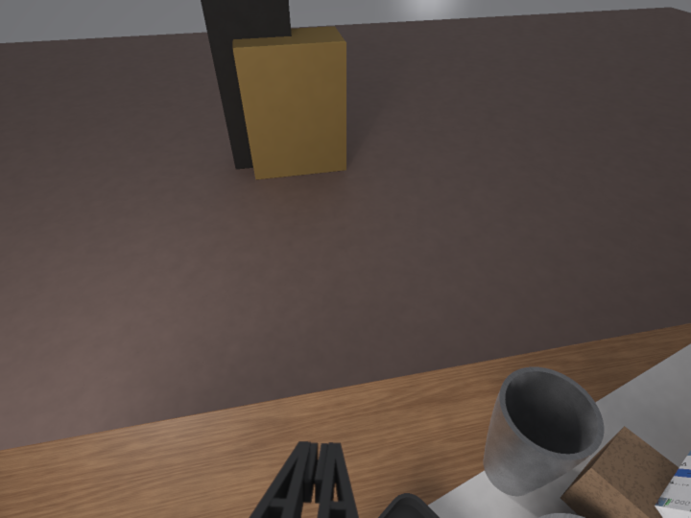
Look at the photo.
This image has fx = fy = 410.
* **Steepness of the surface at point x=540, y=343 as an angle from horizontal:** 0°
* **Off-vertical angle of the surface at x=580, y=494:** 0°
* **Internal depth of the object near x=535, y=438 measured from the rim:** 11.1 cm
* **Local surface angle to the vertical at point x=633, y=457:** 90°
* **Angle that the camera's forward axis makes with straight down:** 47°
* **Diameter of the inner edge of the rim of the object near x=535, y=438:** 6.5 cm
